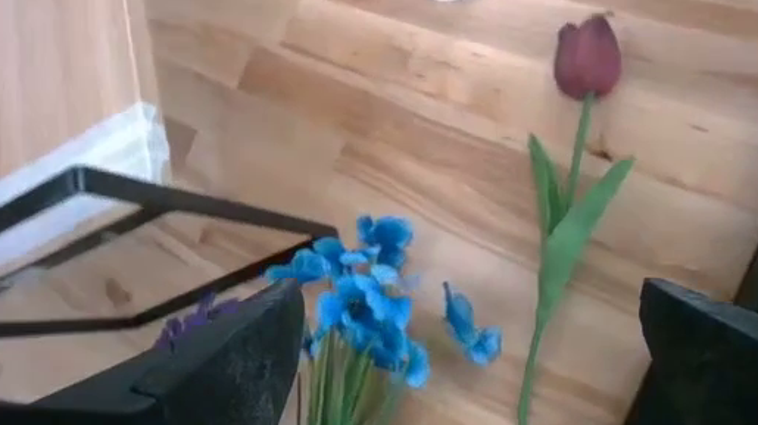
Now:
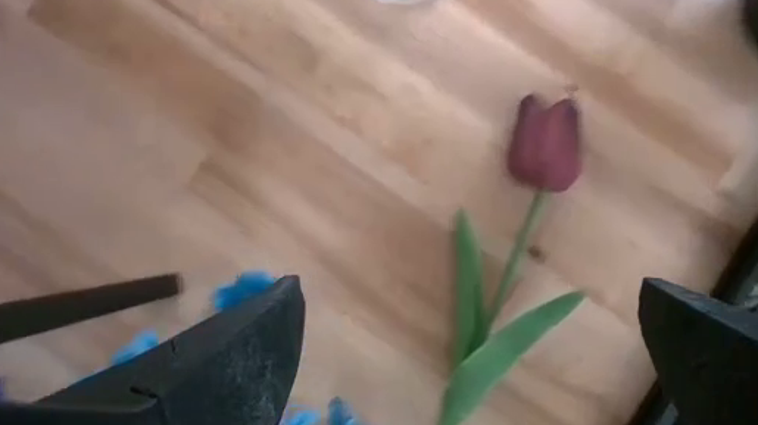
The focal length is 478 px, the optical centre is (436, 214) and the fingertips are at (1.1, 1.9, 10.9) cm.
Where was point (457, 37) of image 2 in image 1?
[507, 7]
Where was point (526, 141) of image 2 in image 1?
[564, 61]
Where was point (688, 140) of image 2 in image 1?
[737, 19]
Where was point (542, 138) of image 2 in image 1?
[576, 51]
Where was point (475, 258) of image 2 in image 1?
[549, 169]
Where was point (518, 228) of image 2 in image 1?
[575, 134]
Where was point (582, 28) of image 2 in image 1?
out of view
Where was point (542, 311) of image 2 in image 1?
[598, 186]
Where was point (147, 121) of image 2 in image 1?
[305, 131]
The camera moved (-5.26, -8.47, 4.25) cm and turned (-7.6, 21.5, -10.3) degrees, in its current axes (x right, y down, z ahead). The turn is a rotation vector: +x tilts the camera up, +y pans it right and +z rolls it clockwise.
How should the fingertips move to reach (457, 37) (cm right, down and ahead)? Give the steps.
Match in image 1: (507, 7)
Lens distortion: small
Corrected for the turn = (507, 7) rotated by (7.6, -21.5, 10.3) degrees = (370, -73)
Disparity in y = -73 − 37 = -110 px
Pixels from centre = -73 − 214 = -287 px
Depth = (focal length × move down − pixels from centre × move ahead) ÷ disparity = (478 × (-8.47) − (-287) × 4.25) ÷ (-110) = (-4048.66 − (-1219.75)) ÷ (-110) = -2828.91 ÷ (-110) = 25.7 cm
Right of the camera = (x − centre x) × depth ÷ focal length = (457 − 436) × 25.7 ÷ 478 = 1.1 cm
Down from the camera = (y − centre y) × depth ÷ focal length = (37 − 214) × 25.7 ÷ 478 = -9.5 cm
From the fingertips = (right, down, depth) − fingertips = (1.1, -9.5, 25.7) − (1.1, 1.9, 10.9) = (0.0, -11.4, 14.8) cm
Would closing now pinch that exact spot? no
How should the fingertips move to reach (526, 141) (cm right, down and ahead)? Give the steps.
Match in image 1: (564, 61)
Lens distortion: small
Corrected for the turn = (564, 61) rotated by (7.6, -21.5, 10.3) degrees = (415, 5)
Disparity in y = 5 − 141 = -136 px
Pixels from centre = 5 − 214 = -209 px
Depth = (focal length × move down − pixels from centre × move ahead) ÷ disparity = (478 × (-8.47) − (-209) × 4.25) ÷ (-136) = (-4048.66 − (-888.25)) ÷ (-136) = -3160.41 ÷ (-136) = 23.2 cm
Right of the camera = (x − centre x) × depth ÷ focal length = (526 − 436) × 23.2 ÷ 478 = 4.4 cm
Down from the camera = (y − centre y) × depth ÷ focal length = (141 − 214) × 23.2 ÷ 478 = -3.5 cm
From the fingertips = (right, down, depth) − fingertips = (4.4, -3.5, 23.2) − (1.1, 1.9, 10.9) = (3.3, -5.4, 12.3) cm
Would closing now pinch that exact spot? no
